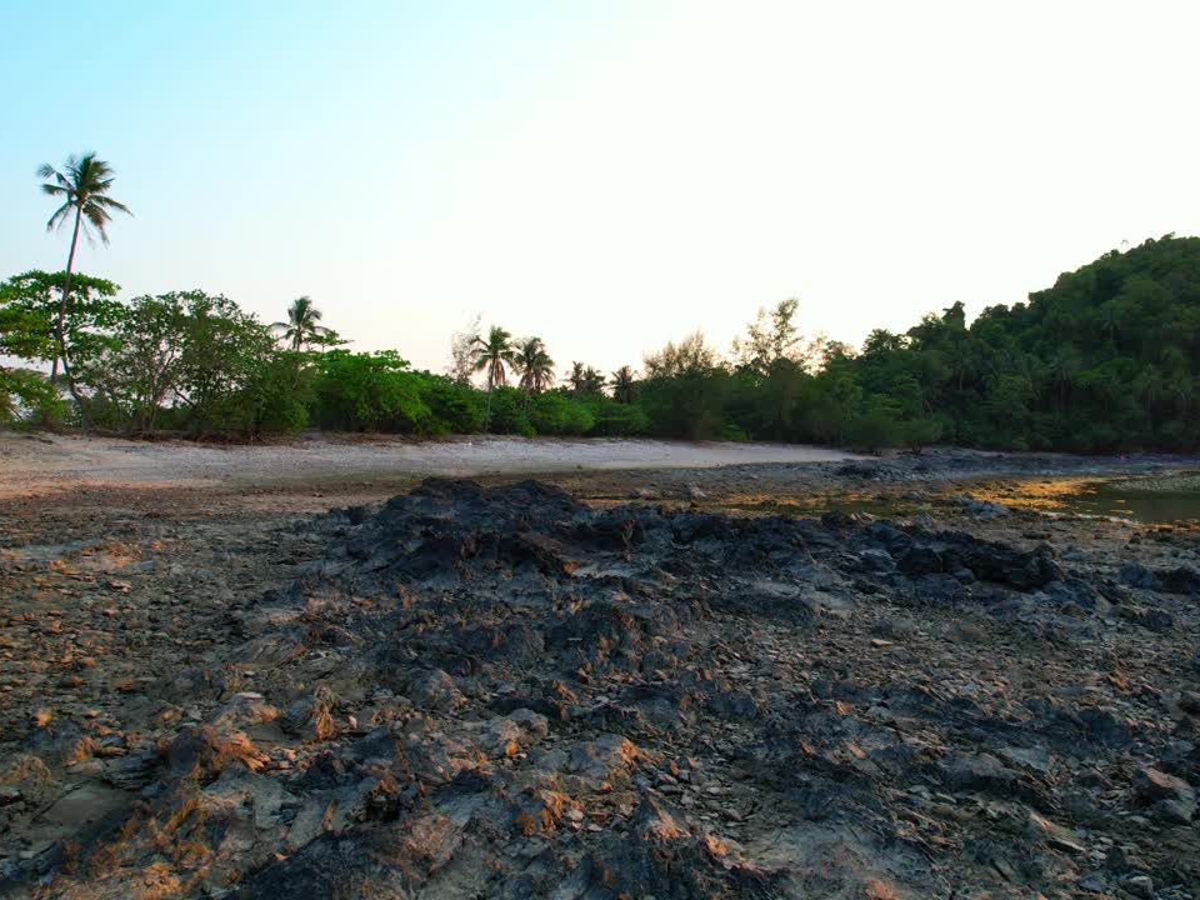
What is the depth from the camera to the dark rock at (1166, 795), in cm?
334.2
